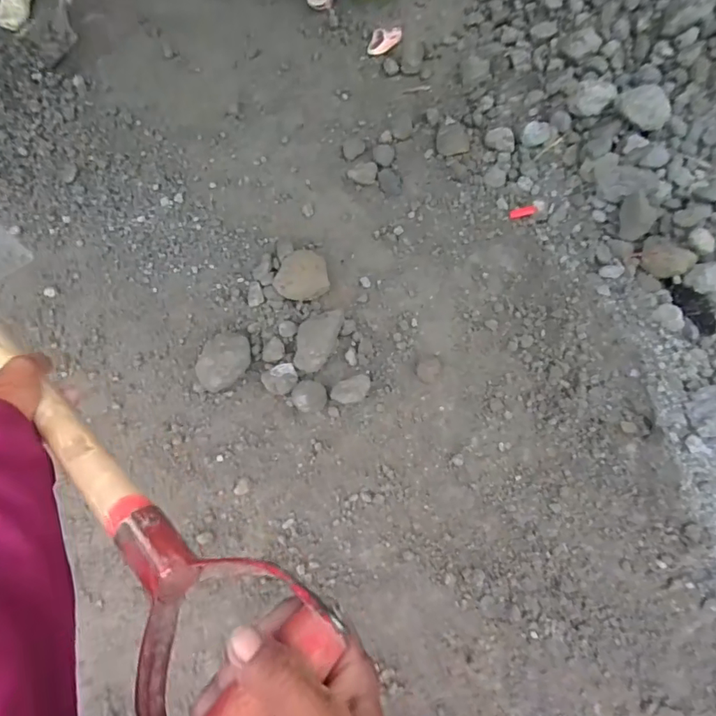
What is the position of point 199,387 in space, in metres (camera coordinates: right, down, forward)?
(-0.439, 0.080, 1.374)

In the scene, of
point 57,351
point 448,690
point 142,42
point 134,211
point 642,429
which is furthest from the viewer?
point 142,42

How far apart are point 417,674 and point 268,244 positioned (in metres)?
1.21

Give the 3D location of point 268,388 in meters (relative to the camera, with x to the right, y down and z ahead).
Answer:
(-0.241, 0.083, 1.337)

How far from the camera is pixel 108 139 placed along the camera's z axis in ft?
5.62

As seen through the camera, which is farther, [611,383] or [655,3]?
[655,3]

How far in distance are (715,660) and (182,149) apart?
205.3 cm

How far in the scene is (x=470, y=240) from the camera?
5.008ft

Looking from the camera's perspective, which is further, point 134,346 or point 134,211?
point 134,211

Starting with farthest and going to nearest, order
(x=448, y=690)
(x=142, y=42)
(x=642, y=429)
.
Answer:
(x=142, y=42), (x=642, y=429), (x=448, y=690)

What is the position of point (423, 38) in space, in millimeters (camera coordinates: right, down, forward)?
(249, -1215, 1888)

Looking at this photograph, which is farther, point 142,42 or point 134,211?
point 142,42

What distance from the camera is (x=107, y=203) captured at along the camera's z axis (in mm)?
1587

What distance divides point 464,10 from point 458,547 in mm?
1977

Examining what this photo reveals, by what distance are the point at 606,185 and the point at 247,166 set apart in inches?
43.60

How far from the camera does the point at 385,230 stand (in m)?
1.57

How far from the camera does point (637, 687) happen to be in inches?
43.85

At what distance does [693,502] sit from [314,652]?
49.17 inches

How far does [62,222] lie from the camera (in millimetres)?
1567

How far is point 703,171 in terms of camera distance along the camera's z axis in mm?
1349

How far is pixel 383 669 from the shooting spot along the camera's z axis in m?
1.13

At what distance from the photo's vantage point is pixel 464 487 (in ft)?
4.21

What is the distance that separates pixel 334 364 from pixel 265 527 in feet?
1.52
